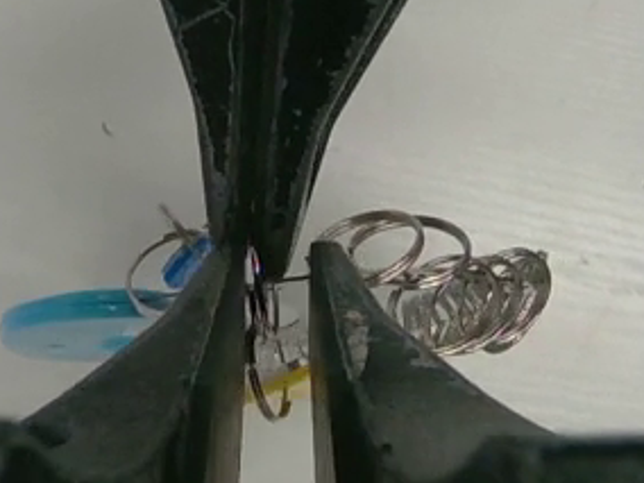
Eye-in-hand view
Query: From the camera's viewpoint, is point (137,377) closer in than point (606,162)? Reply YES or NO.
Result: YES
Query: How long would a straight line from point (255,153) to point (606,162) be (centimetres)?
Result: 23.7 centimetres
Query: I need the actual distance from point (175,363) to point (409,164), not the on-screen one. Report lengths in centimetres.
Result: 25.0 centimetres
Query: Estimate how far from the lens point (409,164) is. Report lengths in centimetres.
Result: 33.5 centimetres
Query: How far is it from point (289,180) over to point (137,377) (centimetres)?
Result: 5.0 centimetres
